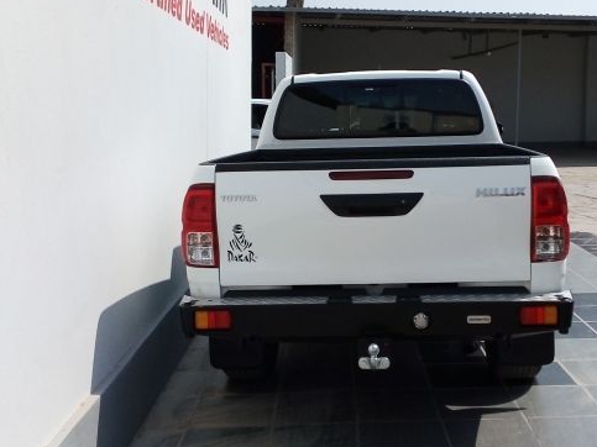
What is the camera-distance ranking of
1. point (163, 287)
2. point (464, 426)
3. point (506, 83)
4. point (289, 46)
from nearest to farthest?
point (464, 426)
point (163, 287)
point (289, 46)
point (506, 83)

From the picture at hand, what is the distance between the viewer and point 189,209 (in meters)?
3.49

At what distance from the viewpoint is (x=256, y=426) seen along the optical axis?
163 inches

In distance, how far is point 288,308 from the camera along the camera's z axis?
11.2 ft

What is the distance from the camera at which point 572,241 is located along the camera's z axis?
9.22 meters

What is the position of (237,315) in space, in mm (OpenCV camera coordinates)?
(-280, 431, 3471)

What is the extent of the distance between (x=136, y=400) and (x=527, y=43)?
28083 mm

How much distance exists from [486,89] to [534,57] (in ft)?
8.96

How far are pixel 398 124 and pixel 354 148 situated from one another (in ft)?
1.83

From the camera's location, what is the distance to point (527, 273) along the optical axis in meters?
3.34

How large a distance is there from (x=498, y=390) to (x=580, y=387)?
0.52m

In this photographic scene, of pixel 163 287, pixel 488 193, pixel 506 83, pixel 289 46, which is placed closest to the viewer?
pixel 488 193

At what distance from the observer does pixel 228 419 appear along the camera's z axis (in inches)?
167

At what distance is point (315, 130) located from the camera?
510 cm

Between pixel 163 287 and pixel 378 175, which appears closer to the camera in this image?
pixel 378 175

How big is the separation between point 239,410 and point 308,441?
0.60 m

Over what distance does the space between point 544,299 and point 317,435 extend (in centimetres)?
147

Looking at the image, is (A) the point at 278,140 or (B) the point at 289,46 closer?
(A) the point at 278,140

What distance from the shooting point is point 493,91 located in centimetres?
2859

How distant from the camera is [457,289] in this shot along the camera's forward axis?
3.43 metres

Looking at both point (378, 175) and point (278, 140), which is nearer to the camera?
point (378, 175)

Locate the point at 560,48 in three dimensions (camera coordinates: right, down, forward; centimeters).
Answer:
(1087, -727, 2925)

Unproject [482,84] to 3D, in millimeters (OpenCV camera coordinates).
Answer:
(7194, -5441, 27855)
